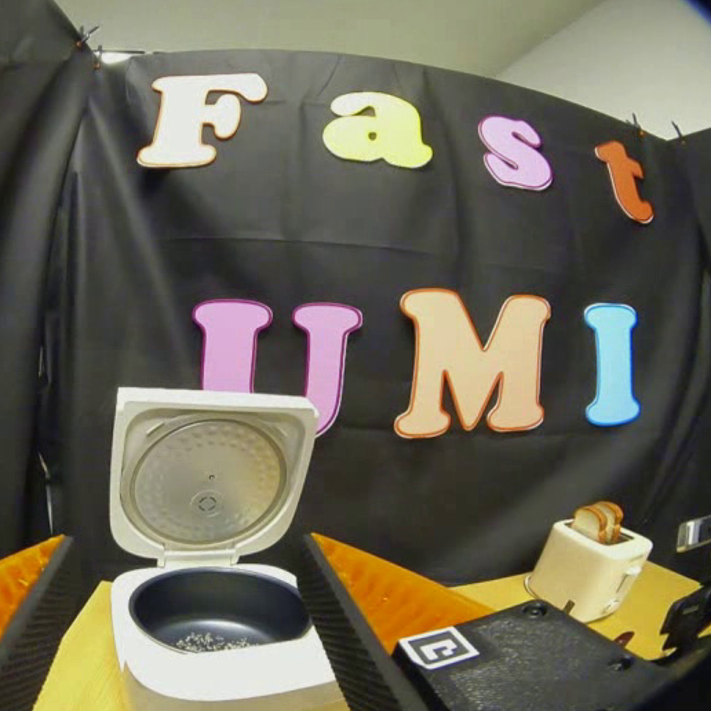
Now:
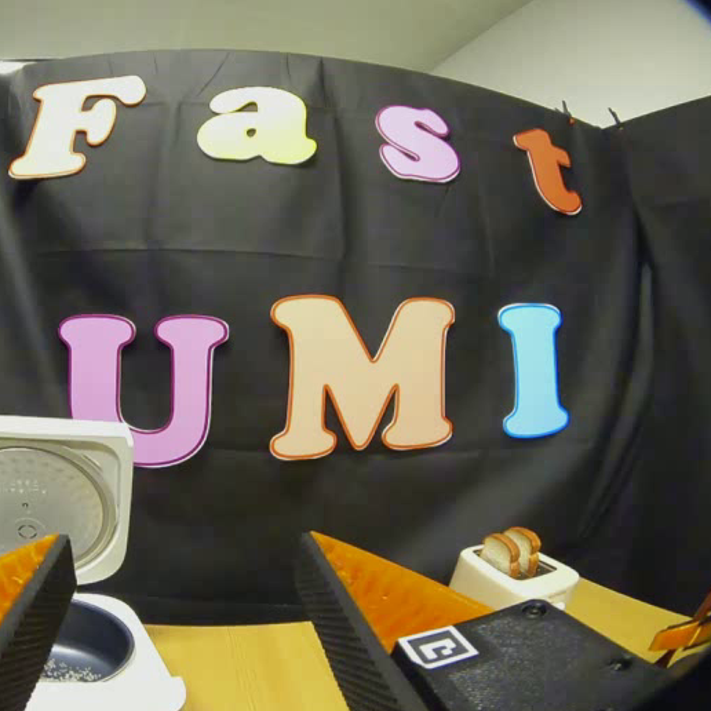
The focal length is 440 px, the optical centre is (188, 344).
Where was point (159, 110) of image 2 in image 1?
[282, 109]
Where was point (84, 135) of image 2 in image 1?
[211, 128]
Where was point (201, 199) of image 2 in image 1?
[330, 195]
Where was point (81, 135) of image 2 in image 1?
[209, 128]
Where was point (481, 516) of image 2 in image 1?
[563, 495]
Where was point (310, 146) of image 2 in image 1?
[427, 152]
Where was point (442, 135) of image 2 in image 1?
[536, 146]
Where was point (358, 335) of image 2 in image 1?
[473, 326]
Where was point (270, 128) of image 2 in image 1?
[389, 133]
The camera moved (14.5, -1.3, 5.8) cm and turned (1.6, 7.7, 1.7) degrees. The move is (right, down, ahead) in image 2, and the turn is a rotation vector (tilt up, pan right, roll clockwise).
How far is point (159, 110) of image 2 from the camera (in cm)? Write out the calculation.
In image 1: (282, 109)
Lens distortion: too large to triangulate
Depth by eye ≈ 85.8 cm
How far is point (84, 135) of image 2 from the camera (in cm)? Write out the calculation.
In image 1: (211, 128)
Lens distortion: too large to triangulate
Depth by eye ≈ 86.1 cm
